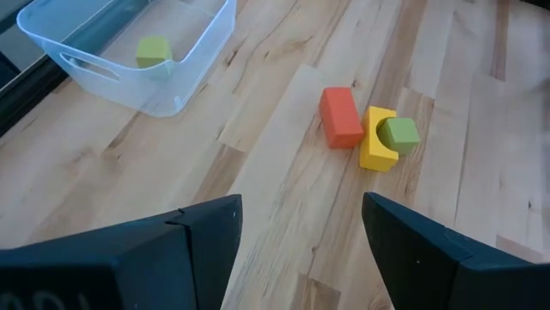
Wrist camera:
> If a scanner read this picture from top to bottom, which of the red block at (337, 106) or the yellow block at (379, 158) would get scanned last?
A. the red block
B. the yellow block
B.
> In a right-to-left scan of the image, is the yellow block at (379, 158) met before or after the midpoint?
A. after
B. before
B.
